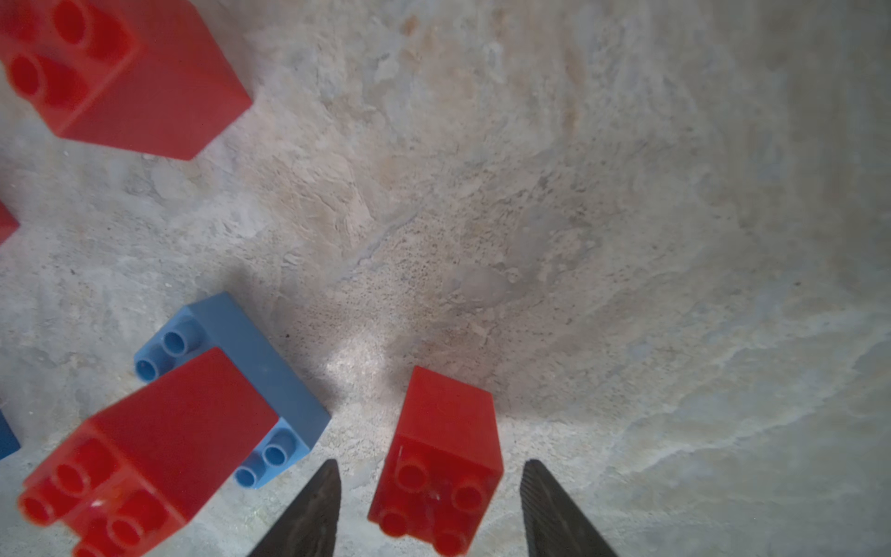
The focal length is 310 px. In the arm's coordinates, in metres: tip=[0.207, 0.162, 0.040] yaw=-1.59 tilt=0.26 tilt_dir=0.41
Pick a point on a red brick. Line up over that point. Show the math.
Red brick: pixel (443, 463)
Going straight down, the gripper lands at: (434, 471)
Offset right in the picture ≈ 0.004 m
Offset up in the picture ≈ 0.009 m
Picture right, in the arm's axes = (cos(yaw), sin(yaw)) = (cos(-1.59), sin(-1.59)) = (-0.019, -1.000)
Picture up, in the arm's axes = (-sin(yaw), cos(yaw)) = (1.000, -0.019)
Move = offset right · picture right + offset up · picture up = 0.004 · (-0.019, -1.000) + 0.009 · (1.000, -0.019) = (0.009, -0.004) m
Target = tip + move = (0.207, 0.162) + (0.009, -0.004) = (0.216, 0.158) m
Length of the move = √(0.009² + (-0.004)²) = 0.010 m
Already lined up (within 0.02 m)? 0.010 < 0.02, so yes
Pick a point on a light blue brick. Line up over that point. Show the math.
Light blue brick: pixel (270, 365)
Going straight down, the gripper lands at: (434, 471)
Offset right in the picture ≈ -0.064 m
Offset up in the picture ≈ 0.019 m
Picture right, in the arm's axes = (cos(yaw), sin(yaw)) = (cos(-1.59), sin(-1.59)) = (-0.019, -1.000)
Picture up, in the arm's axes = (-sin(yaw), cos(yaw)) = (1.000, -0.019)
Move = offset right · picture right + offset up · picture up = -0.064 · (-0.019, -1.000) + 0.019 · (1.000, -0.019) = (0.020, 0.064) m
Target = tip + move = (0.207, 0.162) + (0.020, 0.064) = (0.227, 0.226) m
Length of the move = √(0.020² + 0.064²) = 0.067 m
Already lined up (within 0.02 m)? 0.067 ≥ 0.02, so no
